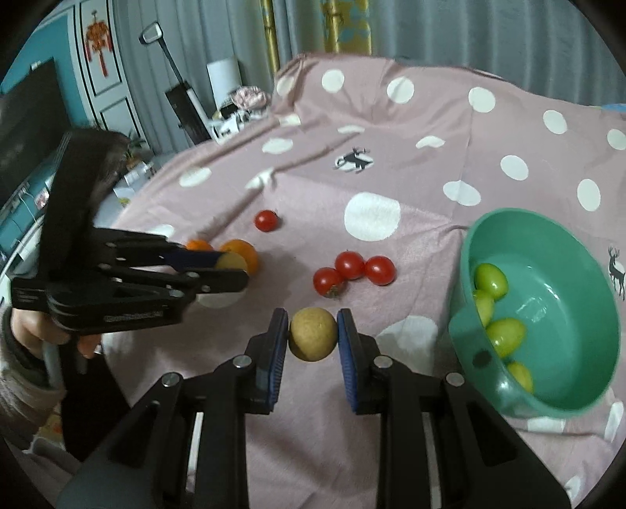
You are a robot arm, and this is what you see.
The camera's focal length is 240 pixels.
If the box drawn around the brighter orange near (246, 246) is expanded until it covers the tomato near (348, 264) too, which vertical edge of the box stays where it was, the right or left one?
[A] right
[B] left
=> B
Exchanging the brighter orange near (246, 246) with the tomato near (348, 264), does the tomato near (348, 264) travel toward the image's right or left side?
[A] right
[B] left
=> B
